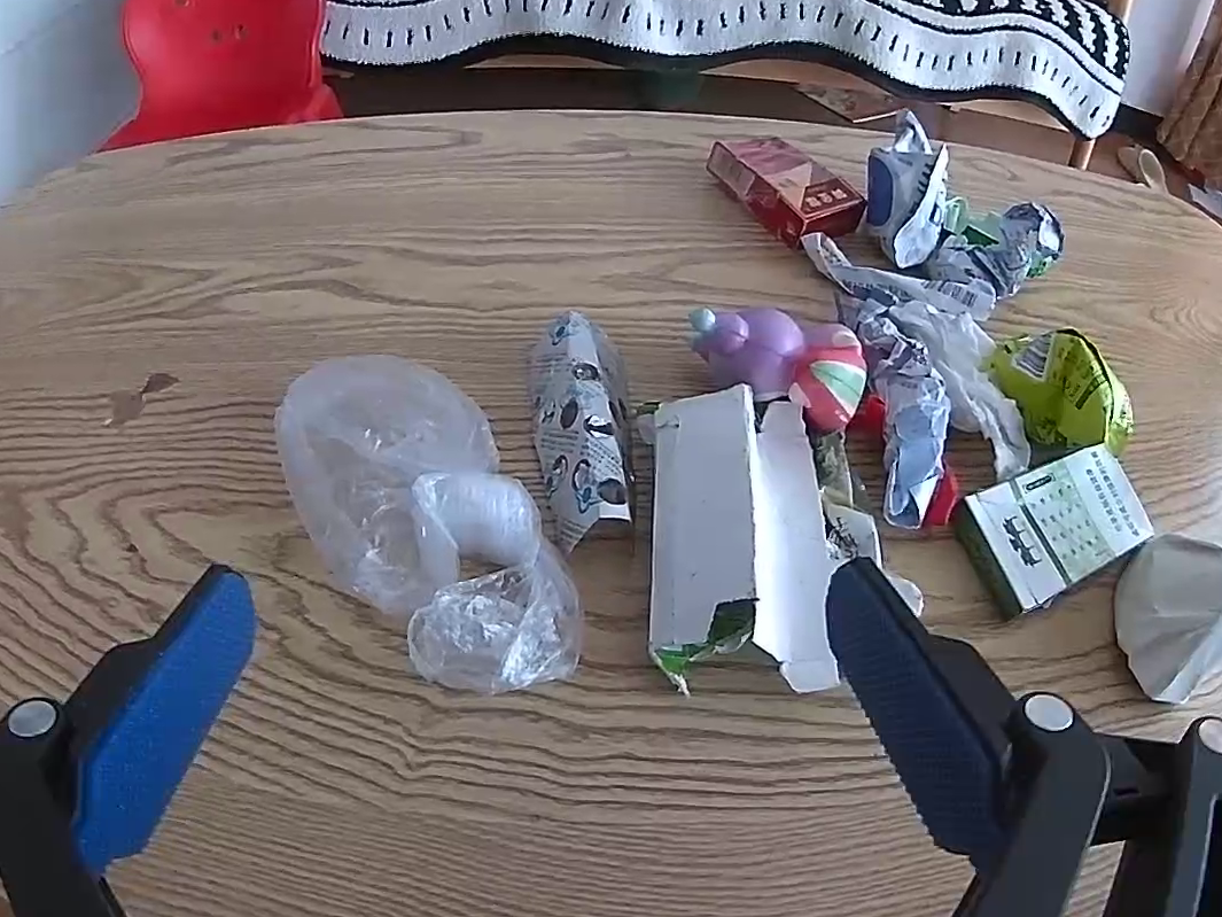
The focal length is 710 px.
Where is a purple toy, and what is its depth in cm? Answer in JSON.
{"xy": [756, 347], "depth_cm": 25.7}
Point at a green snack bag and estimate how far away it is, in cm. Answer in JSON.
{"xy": [1075, 404], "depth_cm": 24.3}
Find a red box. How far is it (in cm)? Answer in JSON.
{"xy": [794, 196], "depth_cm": 37.5}
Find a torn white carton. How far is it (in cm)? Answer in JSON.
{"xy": [744, 565], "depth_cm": 20.6}
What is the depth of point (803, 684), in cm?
19.8
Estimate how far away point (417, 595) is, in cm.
22.8
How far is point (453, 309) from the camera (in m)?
0.351
